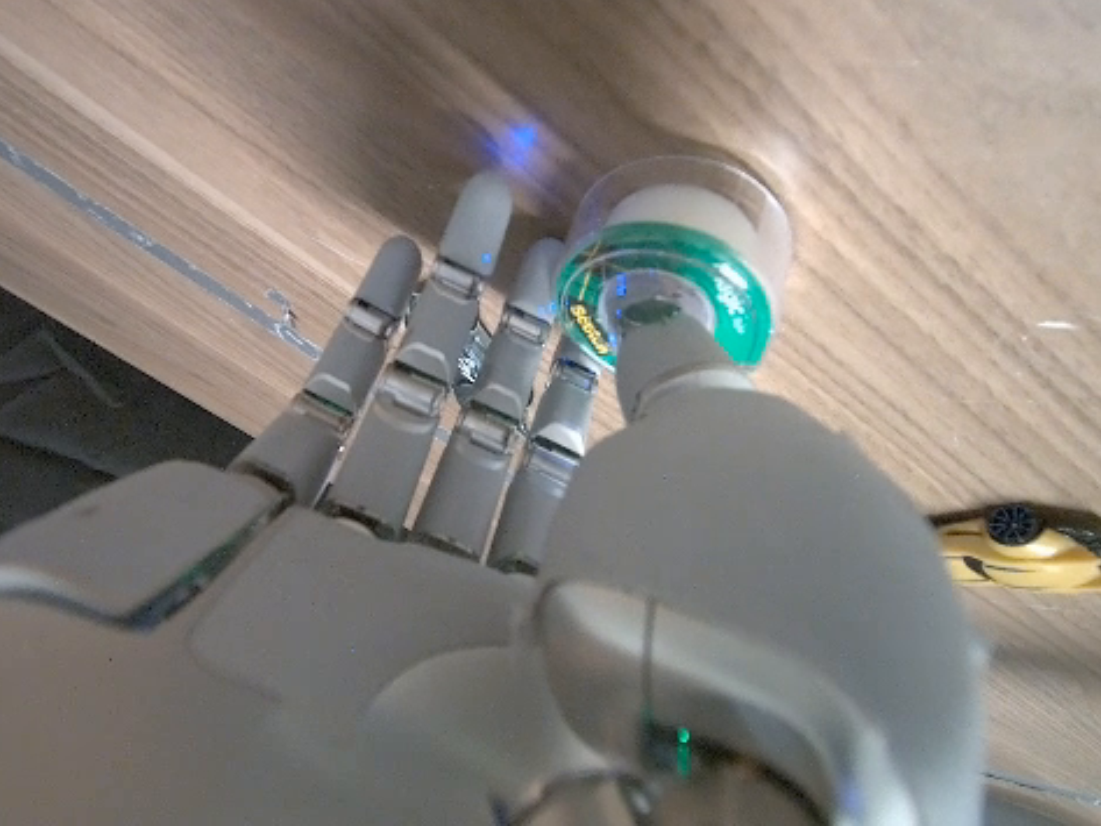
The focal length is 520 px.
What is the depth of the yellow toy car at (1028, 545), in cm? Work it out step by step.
Real size ≈ 2.8 cm
Edge pixels: (1028, 501), (1028, 589)
Size in pixels = 589 - 501 = 88 px
Depth = focal length · real size / size in pixels = 520 · 2.8 / 88 = 16.5 cm
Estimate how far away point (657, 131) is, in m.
0.119
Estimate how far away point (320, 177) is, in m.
0.180
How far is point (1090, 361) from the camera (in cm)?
12.2
